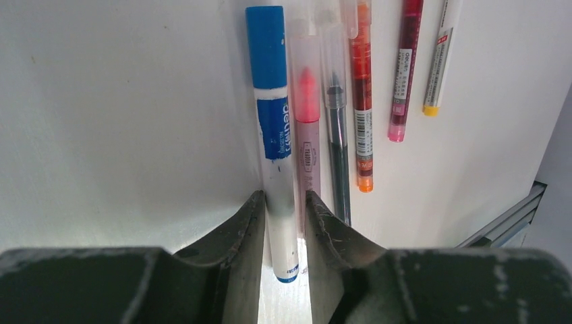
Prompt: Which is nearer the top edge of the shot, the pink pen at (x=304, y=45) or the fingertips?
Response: The pink pen at (x=304, y=45) is closer to the top edge than the fingertips.

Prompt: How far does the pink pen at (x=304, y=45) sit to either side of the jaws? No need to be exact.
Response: Probably 1 centimeter to the right.

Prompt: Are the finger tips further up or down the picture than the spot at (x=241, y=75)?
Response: The finger tips are further down in the picture.

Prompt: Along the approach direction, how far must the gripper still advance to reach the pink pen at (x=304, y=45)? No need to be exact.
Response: Approximately 5 centimeters.

